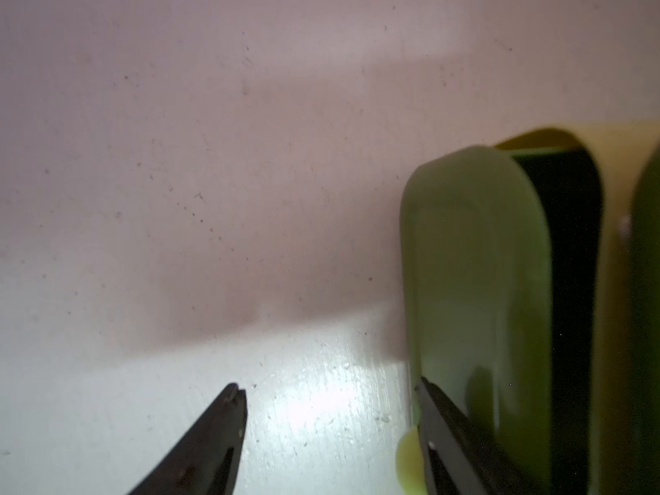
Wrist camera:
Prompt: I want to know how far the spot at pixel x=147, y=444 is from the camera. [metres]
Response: 0.123 m

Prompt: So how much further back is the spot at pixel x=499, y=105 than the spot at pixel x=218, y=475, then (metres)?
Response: 0.049 m

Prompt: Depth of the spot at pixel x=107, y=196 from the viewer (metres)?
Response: 0.110 m

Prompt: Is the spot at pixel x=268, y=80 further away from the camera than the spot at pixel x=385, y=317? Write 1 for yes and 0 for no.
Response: 0

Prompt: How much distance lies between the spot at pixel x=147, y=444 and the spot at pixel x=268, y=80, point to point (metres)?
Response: 0.157 m

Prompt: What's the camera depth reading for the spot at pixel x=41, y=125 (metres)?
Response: 0.104 m

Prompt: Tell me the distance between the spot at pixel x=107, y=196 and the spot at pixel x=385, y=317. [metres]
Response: 0.129 m

